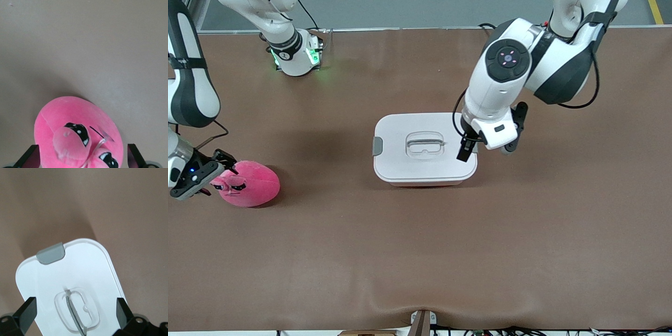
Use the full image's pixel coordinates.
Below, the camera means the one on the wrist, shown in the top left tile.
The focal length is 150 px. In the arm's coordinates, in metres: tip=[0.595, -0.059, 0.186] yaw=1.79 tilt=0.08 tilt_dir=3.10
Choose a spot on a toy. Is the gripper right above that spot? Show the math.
Toy: at (81, 135)
Spot straight below the gripper: (84, 141)
Gap right in the picture ≈ -0.004 m
Gap up in the picture ≈ 0.006 m
Picture right, in the arm's axes = (cos(yaw), sin(yaw)) = (cos(1.79), sin(1.79)) = (-0.217, 0.976)
Picture up, in the arm's axes = (-sin(yaw), cos(yaw)) = (-0.976, -0.217)
Move = gap right × picture right + gap up × picture up = -0.004 × (-0.217, 0.976) + 0.006 × (-0.976, -0.217) = (-0.005, -0.005) m
Goal = tip + move = (0.595, -0.059) + (-0.005, -0.005) = (0.590, -0.064) m
Length of the move = √((-0.005)² + (-0.005)²) = 0.007 m
Lined up (within 0.02 m)? 0.007 < 0.02, so yes
